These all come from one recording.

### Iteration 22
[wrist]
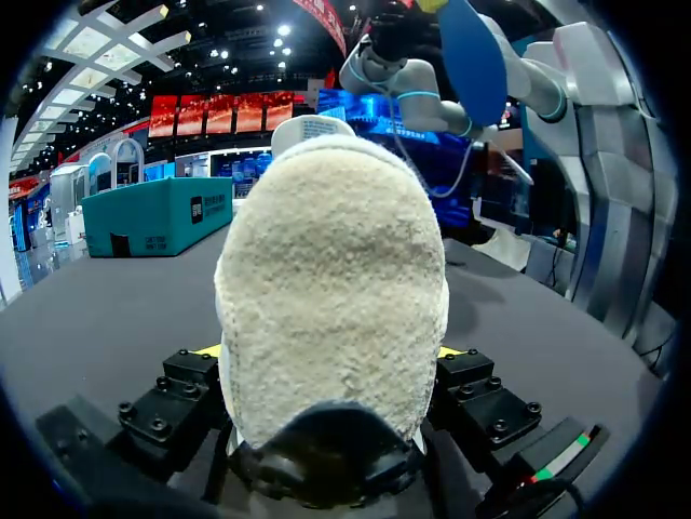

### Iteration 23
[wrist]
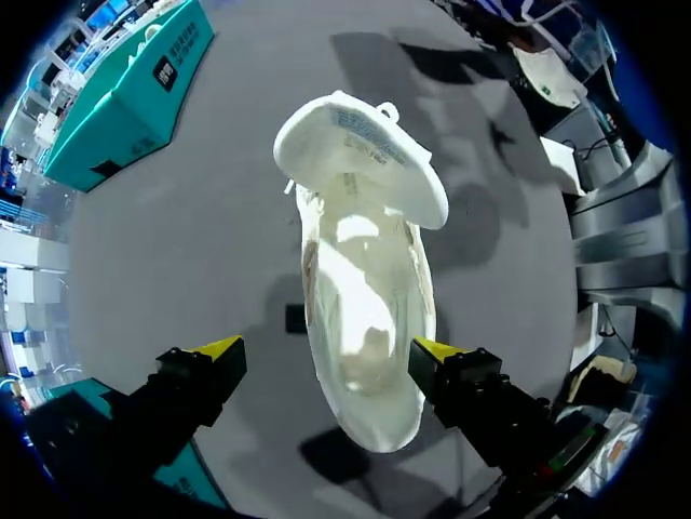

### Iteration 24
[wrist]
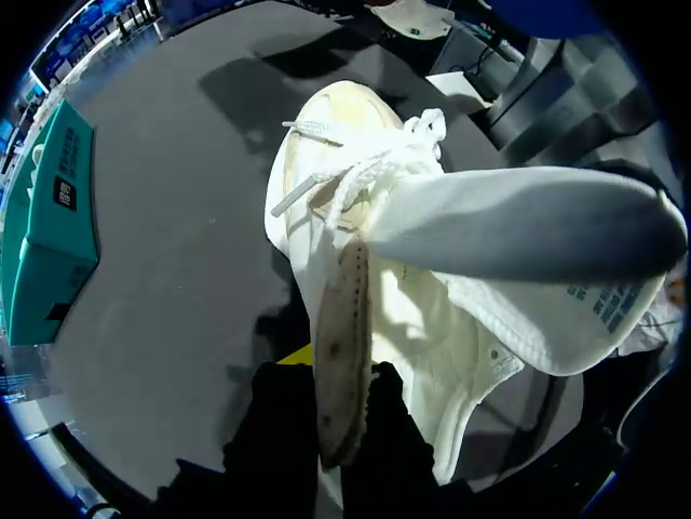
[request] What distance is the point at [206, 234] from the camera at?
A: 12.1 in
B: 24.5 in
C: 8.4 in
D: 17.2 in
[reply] C
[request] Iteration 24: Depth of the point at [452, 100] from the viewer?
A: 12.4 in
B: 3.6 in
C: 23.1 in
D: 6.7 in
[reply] C
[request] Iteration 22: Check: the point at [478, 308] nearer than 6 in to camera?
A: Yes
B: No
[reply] B
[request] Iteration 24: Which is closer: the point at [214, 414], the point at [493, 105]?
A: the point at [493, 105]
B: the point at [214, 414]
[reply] B
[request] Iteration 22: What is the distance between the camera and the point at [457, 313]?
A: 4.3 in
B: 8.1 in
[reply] B
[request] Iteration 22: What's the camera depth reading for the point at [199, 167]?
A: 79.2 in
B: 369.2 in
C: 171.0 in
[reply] C
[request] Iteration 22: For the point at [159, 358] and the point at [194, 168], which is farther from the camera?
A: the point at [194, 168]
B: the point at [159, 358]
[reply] A
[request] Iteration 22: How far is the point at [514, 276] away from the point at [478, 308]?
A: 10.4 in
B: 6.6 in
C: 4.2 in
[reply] B
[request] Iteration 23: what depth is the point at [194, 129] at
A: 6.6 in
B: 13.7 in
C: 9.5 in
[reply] C
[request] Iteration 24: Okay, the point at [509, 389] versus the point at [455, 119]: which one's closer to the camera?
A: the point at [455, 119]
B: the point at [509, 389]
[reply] B
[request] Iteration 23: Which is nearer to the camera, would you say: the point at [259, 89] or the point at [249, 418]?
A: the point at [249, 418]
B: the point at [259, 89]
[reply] A
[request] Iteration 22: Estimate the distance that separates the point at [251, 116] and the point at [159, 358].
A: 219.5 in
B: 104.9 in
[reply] A
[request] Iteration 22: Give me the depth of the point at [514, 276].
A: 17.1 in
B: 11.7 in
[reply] B
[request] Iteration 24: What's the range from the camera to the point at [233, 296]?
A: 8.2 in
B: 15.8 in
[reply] A
